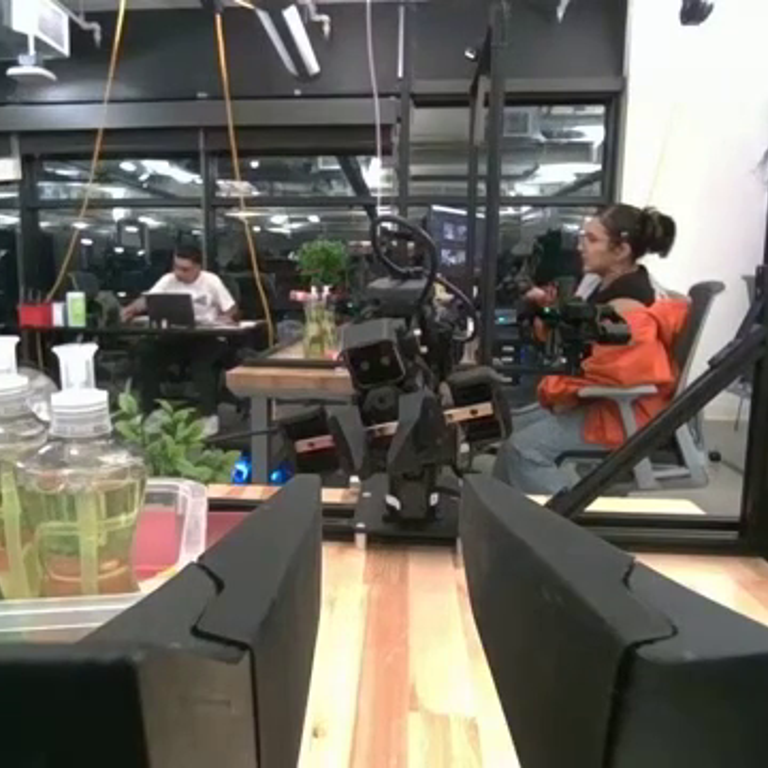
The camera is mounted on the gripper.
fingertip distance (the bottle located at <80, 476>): 0.23 meters
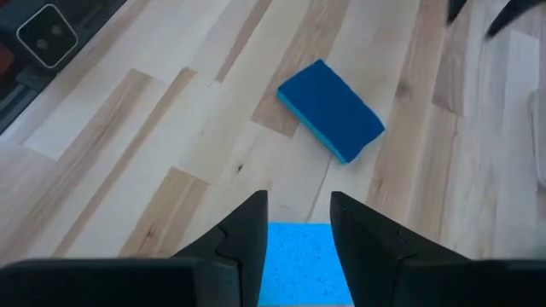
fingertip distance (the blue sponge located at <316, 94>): 0.19 meters
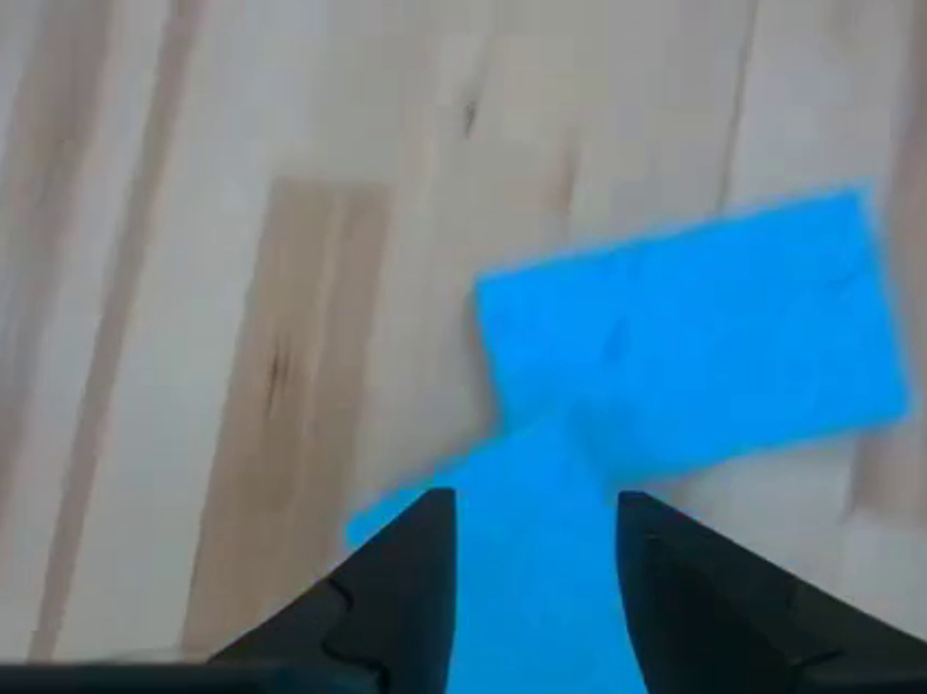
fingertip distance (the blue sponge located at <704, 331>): 0.13 meters
